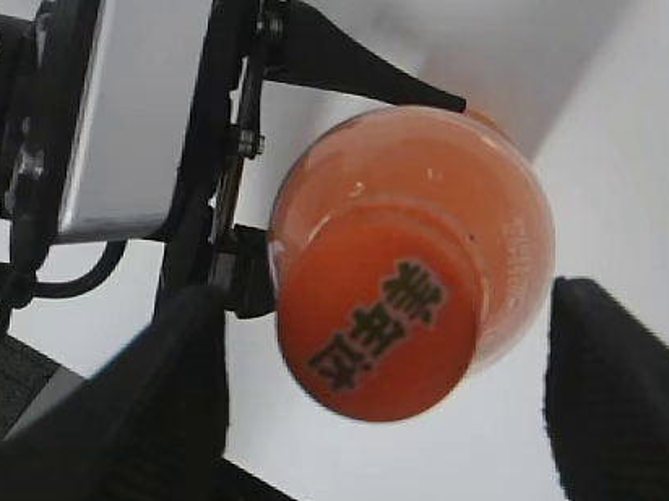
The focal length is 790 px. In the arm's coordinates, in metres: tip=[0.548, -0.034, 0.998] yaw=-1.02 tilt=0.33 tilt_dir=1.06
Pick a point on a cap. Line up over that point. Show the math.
Cap: pixel (390, 320)
Spot straight below the gripper: (389, 345)
Offset right in the image ≈ 0.001 m
Offset up in the image ≈ 0.008 m
Image right, in the arm's axes = (cos(yaw), sin(yaw)) = (cos(-1.02), sin(-1.02)) = (0.523, -0.852)
Image up, in the arm's axes = (-sin(yaw), cos(yaw)) = (0.852, 0.523)
Move = offset right · image right + offset up · image up = 0.001 · (0.523, -0.852) + 0.008 · (0.852, 0.523) = (0.007, 0.003) m
Target = tip + move = (0.548, -0.034) + (0.007, 0.003) = (0.555, -0.031) m
Distance to move = √(0.007² + 0.003²) = 0.008 m
Lined up before moving (within 0.02 m)? 0.008 < 0.02, so yes
